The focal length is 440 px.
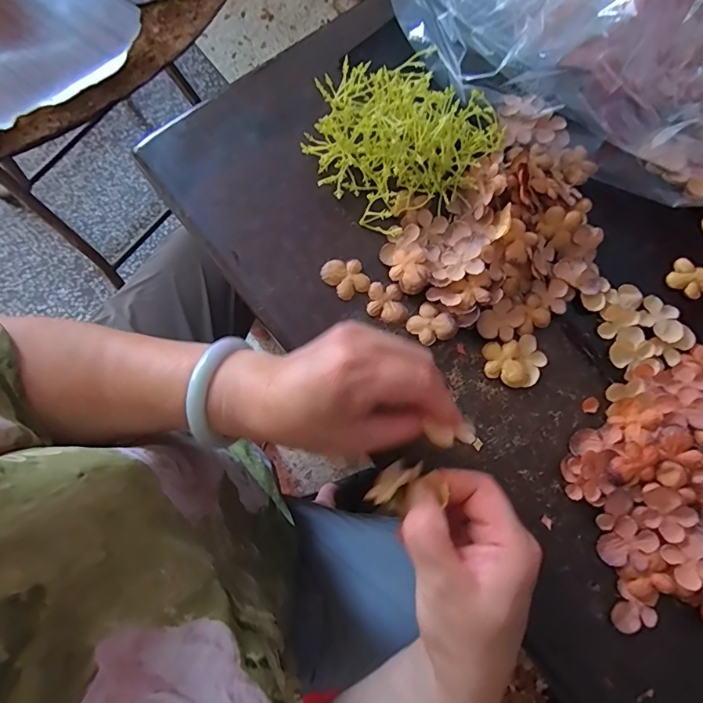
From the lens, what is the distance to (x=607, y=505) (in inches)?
12.39

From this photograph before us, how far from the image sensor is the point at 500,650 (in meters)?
0.227

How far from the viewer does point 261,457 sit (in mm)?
473

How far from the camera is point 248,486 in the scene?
1.312 ft

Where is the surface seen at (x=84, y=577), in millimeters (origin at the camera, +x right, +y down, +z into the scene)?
(-121, 102, 201)

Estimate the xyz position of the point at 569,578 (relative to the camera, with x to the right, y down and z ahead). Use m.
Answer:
(0.153, 0.159, 0.310)

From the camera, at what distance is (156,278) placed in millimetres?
561

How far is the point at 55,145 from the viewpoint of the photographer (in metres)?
1.158

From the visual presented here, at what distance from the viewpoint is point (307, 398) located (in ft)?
0.783

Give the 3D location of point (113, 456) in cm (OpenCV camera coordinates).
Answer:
(-13.3, 5.9, 24.9)

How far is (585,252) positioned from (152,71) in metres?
0.459

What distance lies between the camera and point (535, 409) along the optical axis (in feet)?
1.107

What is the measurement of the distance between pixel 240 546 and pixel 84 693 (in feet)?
0.555

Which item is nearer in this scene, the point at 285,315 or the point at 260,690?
the point at 260,690

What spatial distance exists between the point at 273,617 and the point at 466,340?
0.808 feet

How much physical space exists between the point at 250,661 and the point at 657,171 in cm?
47.7

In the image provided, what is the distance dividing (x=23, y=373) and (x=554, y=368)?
0.366 m

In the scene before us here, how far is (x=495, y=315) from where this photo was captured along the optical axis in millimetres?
344

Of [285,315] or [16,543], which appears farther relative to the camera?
[285,315]

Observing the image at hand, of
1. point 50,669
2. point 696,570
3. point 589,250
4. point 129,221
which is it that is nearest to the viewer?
point 50,669

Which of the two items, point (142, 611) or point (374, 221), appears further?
point (374, 221)

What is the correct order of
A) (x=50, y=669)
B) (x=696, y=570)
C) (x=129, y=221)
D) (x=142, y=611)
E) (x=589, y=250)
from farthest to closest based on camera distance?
(x=129, y=221), (x=589, y=250), (x=696, y=570), (x=142, y=611), (x=50, y=669)

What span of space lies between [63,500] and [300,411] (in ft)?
0.384
